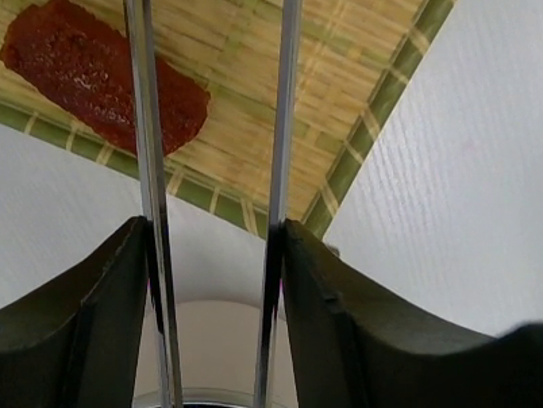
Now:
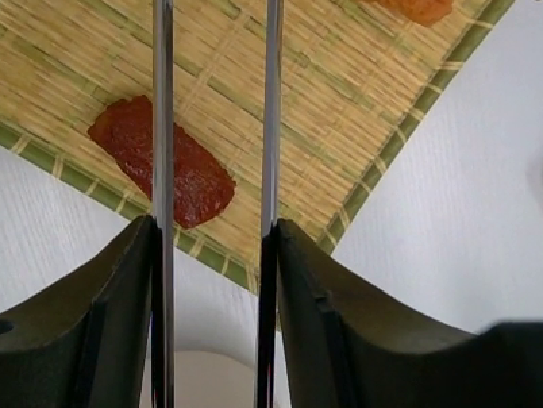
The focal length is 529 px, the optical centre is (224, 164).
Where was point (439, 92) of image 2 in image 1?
out of view
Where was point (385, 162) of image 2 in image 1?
[426, 35]
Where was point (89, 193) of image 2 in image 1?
[28, 132]
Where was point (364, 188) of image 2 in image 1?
[396, 77]
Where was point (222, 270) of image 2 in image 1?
[210, 208]
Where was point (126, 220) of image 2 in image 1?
[89, 157]
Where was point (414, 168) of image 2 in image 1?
[476, 36]
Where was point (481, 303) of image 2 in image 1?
out of view
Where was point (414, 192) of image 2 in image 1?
[480, 72]
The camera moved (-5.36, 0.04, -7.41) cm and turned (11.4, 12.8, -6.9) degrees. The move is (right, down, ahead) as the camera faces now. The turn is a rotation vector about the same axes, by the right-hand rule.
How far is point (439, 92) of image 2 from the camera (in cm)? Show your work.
Match in image 1: out of view, so can't triangulate
Estimated depth ~ 26.8 cm
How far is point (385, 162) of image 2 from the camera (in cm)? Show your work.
Match in image 1: (426, 35)
Lens distortion: small
With the camera's turn undone = (426, 35) rotated by (-11.4, -12.8, 6.9) degrees = (303, 163)
Disparity in x = 303 - 385 = -82 px
Pixels from centre = 303 - 224 = 79 px
Depth = (focal length * move right - pixels from centre * move ahead) / disparity = (529 * (-5.36) - 79 * (-7.41)) / (-82) = (-2835.44 - (-585.39)) / (-82) = -2250.05 / (-82) = 27.4 cm
